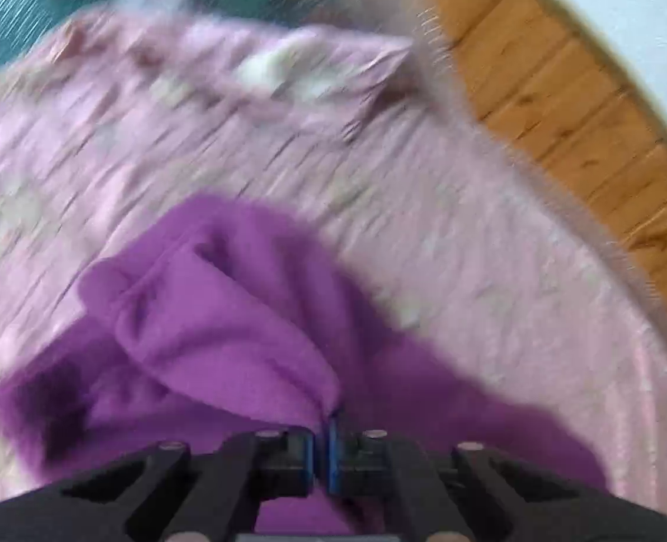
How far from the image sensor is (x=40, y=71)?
0.234 m

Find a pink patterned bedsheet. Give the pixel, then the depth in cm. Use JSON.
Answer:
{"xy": [81, 149], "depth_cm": 22.8}

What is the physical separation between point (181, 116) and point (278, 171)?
8.2 centimetres

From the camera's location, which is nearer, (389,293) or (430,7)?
(389,293)

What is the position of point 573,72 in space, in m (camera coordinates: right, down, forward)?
(0.281, -0.241, 0.420)

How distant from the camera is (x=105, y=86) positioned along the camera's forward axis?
260mm

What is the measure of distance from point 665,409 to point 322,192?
0.603 m

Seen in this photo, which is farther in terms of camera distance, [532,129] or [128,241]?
[532,129]

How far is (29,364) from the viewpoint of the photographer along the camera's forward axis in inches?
6.11

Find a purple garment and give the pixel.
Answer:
[222,326]

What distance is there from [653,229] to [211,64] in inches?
22.84

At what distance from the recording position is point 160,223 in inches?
8.75

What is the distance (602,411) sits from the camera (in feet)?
1.272

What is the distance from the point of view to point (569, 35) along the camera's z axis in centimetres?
39.4

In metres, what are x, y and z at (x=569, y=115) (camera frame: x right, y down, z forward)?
(0.288, -0.197, 0.456)

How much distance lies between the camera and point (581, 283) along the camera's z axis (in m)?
0.495

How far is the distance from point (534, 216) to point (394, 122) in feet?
0.716

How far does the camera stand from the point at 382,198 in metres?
0.355

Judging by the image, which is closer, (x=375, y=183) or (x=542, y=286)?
(x=375, y=183)
